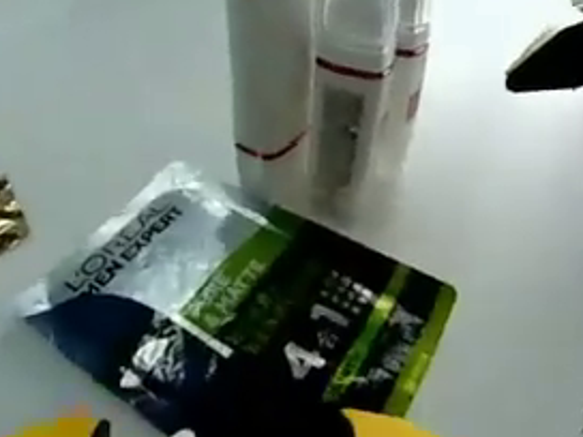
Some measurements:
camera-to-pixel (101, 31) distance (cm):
38.8
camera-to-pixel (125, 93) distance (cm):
30.1
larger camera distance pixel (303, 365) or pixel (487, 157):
pixel (487, 157)
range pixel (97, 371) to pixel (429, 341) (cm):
13.3
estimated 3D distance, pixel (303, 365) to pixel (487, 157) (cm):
18.6
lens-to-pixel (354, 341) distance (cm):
17.5
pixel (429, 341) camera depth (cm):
17.8
